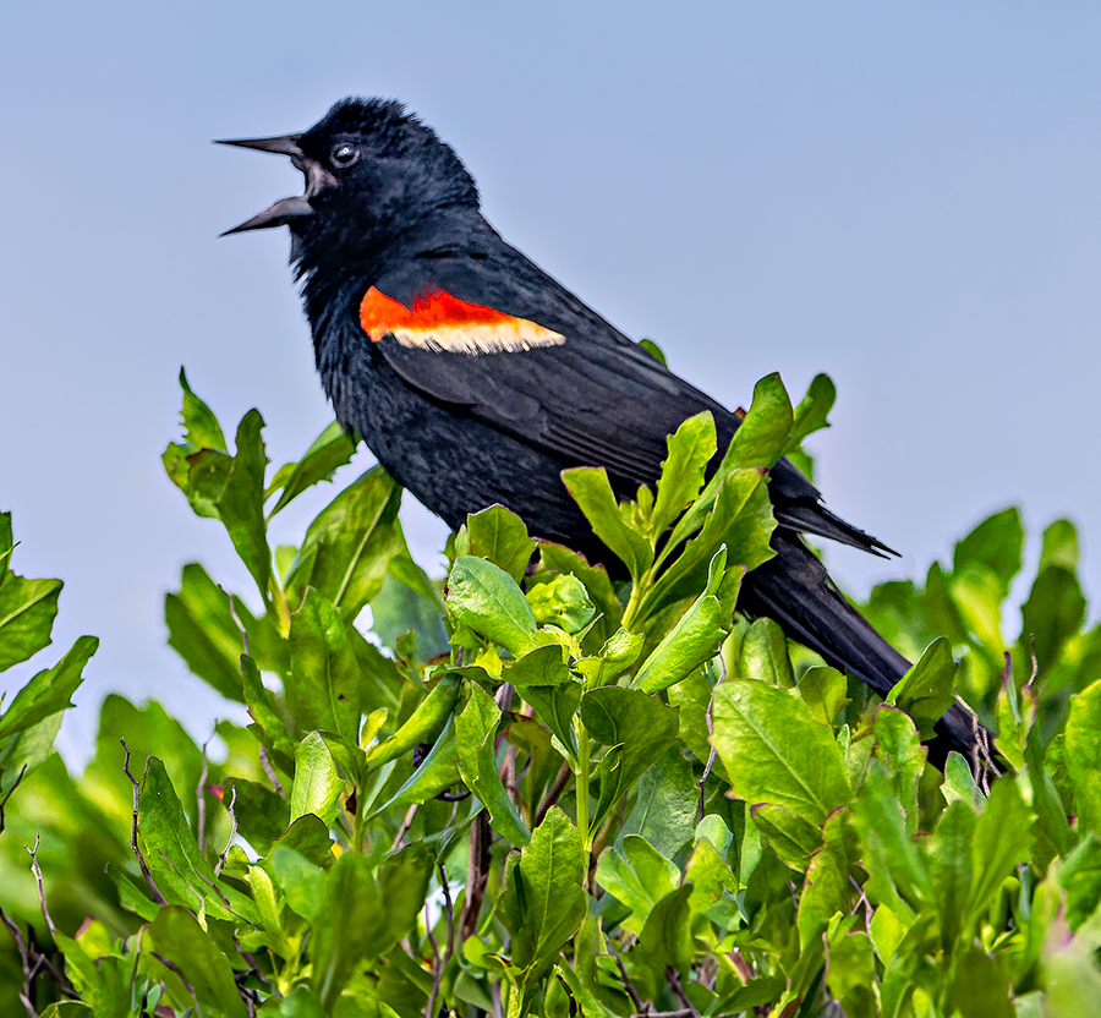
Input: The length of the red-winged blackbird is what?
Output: Around 23 centimetres
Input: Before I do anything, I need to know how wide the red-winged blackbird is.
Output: Around 6 centimetres
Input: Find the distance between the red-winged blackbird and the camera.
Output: Around 41 centimetres
